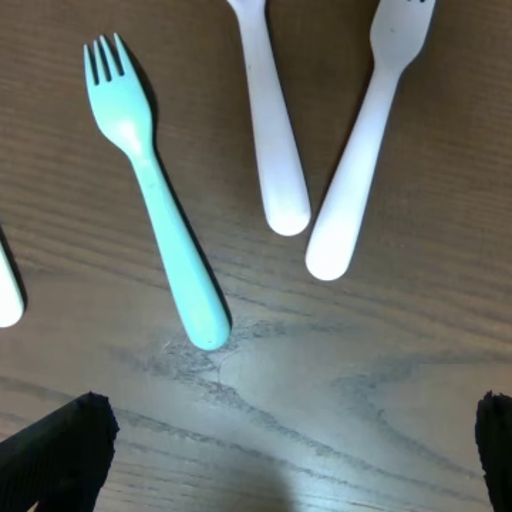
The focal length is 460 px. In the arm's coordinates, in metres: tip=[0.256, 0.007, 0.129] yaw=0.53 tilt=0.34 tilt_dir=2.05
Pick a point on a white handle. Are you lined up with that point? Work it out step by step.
White handle: pixel (330, 251)
Going straight down, the gripper lands at: (284, 289)
Offset right in the picture: about 0.022 m
Offset up in the picture: about 0.021 m
Picture right, in the arm's axes = (cos(yaw), sin(yaw)) = (cos(0.53), sin(0.53)) = (0.863, 0.506)
Picture up, in the arm's axes = (-sin(yaw), cos(yaw)) = (-0.506, 0.863)
Move = offset right * picture right + offset up * picture up = 0.022 * (0.863, 0.506) + 0.021 * (-0.506, 0.863) = (0.008, 0.029) m
New position = tip + move = (0.256, 0.007) + (0.008, 0.029) = (0.264, 0.036) m
Distance to move = sqrt(0.008^2 + 0.029^2) = 0.030 m
Lined up (within 0.02 m)? 0.030 >= 0.02, so no
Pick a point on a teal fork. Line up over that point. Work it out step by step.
Teal fork: pixel (121, 108)
Going straight down, the gripper lands at: (284, 289)
Offset right in the picture: about -0.076 m
Offset up in the picture: about 0.088 m
Picture right, in the arm's axes = (cos(yaw), sin(yaw)) = (cos(0.53), sin(0.53)) = (0.863, 0.506)
Picture up, in the arm's axes = (-sin(yaw), cos(yaw)) = (-0.506, 0.863)
Move = offset right * picture right + offset up * picture up = -0.076 * (0.863, 0.506) + 0.088 * (-0.506, 0.863) = (-0.110, 0.037) m
New position = tip + move = (0.256, 0.007) + (-0.110, 0.037) = (0.146, 0.044) m
Distance to move = sqrt((-0.110)^2 + 0.037^2) = 0.116 m
Lined up before the move (within 0.02 m)? 0.116 >= 0.02, so no
